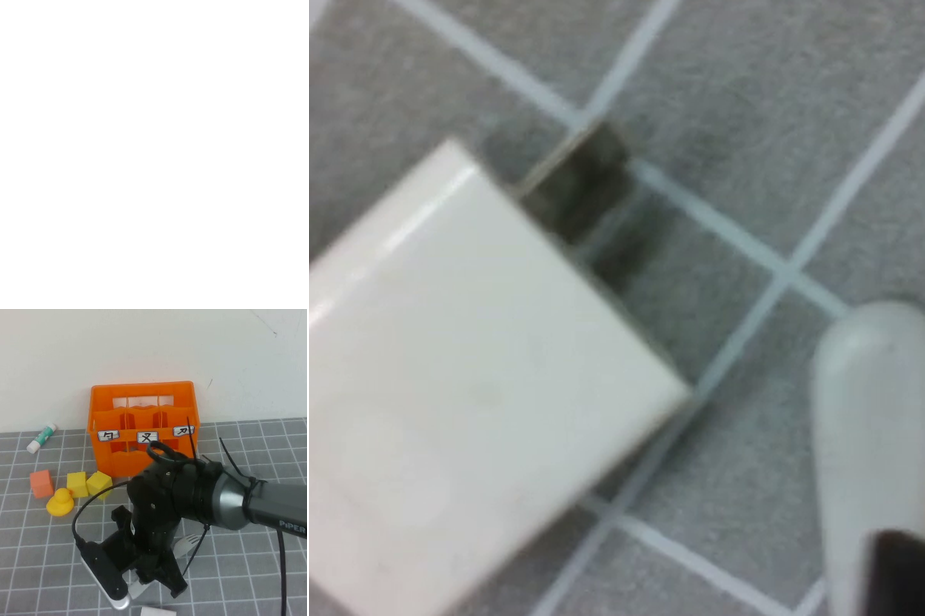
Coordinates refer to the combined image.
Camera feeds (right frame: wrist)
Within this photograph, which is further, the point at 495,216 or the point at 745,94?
the point at 745,94

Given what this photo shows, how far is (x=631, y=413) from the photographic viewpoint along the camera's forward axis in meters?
0.121

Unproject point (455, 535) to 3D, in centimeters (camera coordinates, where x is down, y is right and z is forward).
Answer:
(3.0, -2.1, 12.1)

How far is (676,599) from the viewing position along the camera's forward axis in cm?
16.0

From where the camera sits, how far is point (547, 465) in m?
0.121

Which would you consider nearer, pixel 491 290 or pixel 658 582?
pixel 491 290

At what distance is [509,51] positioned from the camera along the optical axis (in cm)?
13.8

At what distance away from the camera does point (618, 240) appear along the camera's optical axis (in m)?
0.145

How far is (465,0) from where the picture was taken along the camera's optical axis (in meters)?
0.136

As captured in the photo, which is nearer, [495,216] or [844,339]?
[495,216]

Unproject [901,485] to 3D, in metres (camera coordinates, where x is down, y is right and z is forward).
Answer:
(0.029, 0.047, 0.151)

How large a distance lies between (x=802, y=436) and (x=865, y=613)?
48mm

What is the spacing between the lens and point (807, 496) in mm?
158

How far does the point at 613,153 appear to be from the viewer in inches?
4.81

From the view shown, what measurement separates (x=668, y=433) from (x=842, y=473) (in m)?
0.029

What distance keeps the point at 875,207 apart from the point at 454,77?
68mm
